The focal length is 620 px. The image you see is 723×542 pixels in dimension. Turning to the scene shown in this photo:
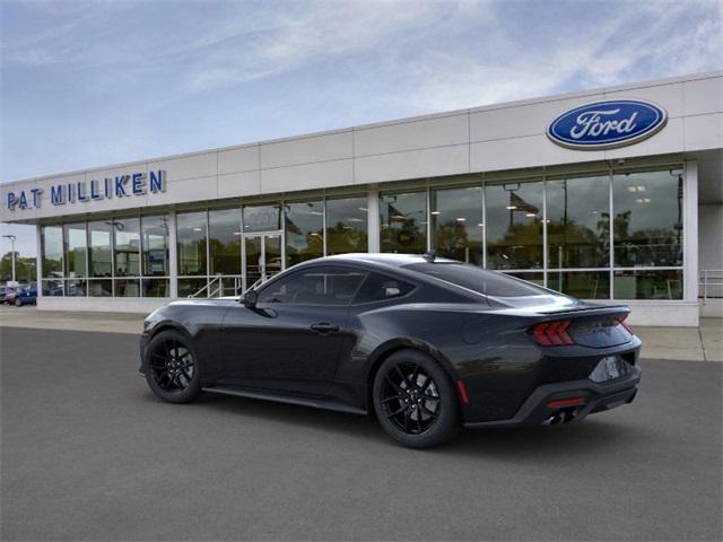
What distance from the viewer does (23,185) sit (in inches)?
952

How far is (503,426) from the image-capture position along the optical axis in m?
4.18

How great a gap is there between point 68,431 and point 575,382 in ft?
13.3

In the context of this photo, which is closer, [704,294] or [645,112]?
[645,112]

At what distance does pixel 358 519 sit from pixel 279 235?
1588 centimetres

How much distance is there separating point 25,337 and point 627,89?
13970 millimetres

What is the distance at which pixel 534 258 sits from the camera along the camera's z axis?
1494 centimetres

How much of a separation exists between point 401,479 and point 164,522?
144cm

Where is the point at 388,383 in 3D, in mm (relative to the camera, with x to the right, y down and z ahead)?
(199, 841, 4668)

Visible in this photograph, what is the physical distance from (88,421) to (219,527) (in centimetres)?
290

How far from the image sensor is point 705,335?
11680 mm

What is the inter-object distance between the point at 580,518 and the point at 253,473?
2.01 m

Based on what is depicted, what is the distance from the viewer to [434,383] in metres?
4.44

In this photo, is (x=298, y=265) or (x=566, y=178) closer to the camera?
(x=298, y=265)

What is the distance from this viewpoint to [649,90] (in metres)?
12.7

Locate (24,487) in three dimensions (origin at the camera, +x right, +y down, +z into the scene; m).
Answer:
(-2.08, 1.33, 3.85)

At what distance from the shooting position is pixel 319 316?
515cm

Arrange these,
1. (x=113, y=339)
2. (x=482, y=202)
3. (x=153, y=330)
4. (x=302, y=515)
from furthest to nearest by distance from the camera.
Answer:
(x=482, y=202) > (x=113, y=339) > (x=153, y=330) > (x=302, y=515)

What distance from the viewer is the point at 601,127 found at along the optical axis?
13.2 meters

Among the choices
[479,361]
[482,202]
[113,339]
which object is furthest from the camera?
[482,202]

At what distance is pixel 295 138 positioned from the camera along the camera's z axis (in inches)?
679

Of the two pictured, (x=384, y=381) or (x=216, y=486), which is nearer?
(x=216, y=486)

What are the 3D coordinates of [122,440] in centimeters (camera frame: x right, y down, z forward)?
(-188, 134, 490)
